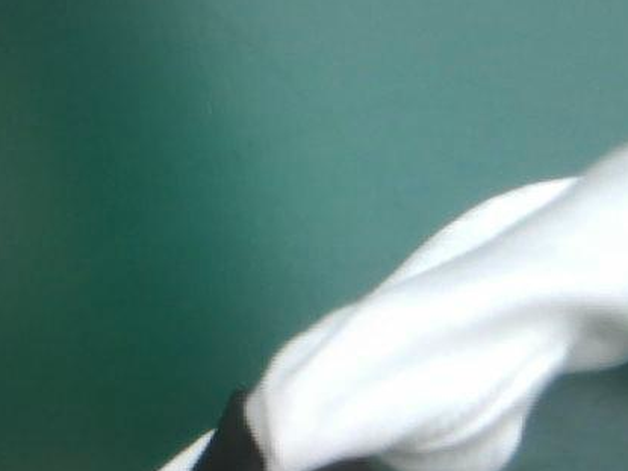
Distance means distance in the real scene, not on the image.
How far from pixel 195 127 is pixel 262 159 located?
1.43 inches

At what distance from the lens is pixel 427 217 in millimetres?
339

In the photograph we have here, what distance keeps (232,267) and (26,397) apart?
10.8 cm

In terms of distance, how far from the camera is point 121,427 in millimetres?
324

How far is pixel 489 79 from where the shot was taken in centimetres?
35.2

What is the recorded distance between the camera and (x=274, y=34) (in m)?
0.363

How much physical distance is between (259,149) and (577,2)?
0.530 feet

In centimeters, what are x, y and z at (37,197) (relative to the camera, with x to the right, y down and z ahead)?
(-13.2, -1.8, 35.2)

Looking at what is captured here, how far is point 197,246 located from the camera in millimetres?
342

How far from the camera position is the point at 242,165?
1.146 ft

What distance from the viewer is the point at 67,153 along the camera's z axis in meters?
0.356

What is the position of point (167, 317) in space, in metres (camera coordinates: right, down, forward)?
(-0.066, 0.037, 0.335)

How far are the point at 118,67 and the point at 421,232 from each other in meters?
0.167

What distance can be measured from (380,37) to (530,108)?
7.7cm

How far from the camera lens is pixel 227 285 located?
1.107 feet

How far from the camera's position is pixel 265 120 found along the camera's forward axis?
35.4cm

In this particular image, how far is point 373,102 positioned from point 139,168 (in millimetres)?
114

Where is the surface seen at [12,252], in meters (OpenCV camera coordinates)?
(-0.141, 0.008, 0.346)
